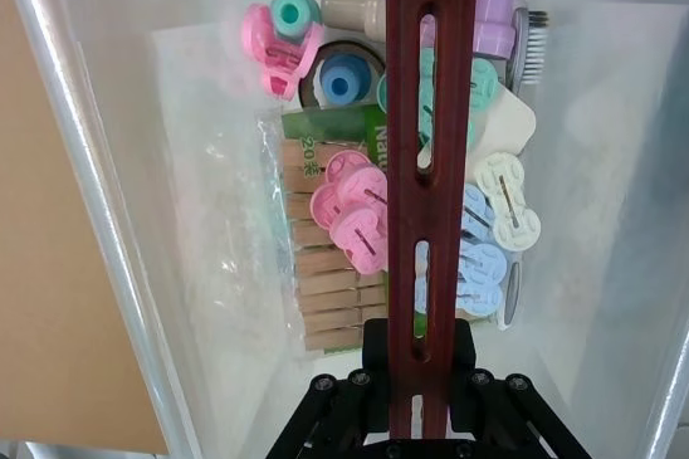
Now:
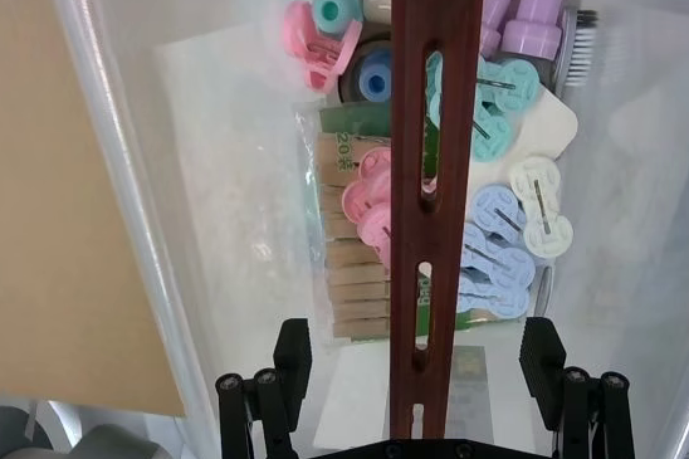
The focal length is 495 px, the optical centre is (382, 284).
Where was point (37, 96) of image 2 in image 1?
[37, 152]
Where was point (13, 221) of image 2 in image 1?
[6, 267]
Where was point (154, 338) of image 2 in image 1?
[140, 377]
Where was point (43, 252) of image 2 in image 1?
[35, 295]
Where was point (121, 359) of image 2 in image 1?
[107, 397]
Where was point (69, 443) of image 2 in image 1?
out of view
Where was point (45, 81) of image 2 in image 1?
[46, 139]
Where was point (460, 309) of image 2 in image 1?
hidden
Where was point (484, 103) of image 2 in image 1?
hidden
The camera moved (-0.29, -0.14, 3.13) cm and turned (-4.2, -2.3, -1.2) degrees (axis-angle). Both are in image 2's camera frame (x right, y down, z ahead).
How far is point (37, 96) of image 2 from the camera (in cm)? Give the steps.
Match in image 1: (37, 152)
Lens distortion: small
Corrected for the turn = (37, 152) rotated by (4.2, 2.3, 1.2) degrees = (62, 109)
Parallax in x = 62 − 37 = 25 px
Pixels from centre = 62 − 382 = -320 px
Depth = (focal length × move right − pixels from centre × move ahead) ÷ parallax = (495 × (-0.29) − (-320) × 3.13) ÷ 25 = (-143.55 − (-1001.6)) ÷ 25 = 858.05 ÷ 25 = 34.3 cm
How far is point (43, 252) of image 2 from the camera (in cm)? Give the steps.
Match in image 1: (35, 295)
Lens distortion: small
Corrected for the turn = (35, 295) rotated by (4.2, 2.3, 1.2) degrees = (64, 252)
Parallax in x = 64 − 43 = 21 px
Pixels from centre = 64 − 382 = -318 px
Depth = (focal length × move right − pixels from centre × move ahead) ÷ parallax = (495 × (-0.29) − (-318) × 3.13) ÷ 21 = (-143.55 − (-995.34)) ÷ 21 = 851.79 ÷ 21 = 40.6 cm
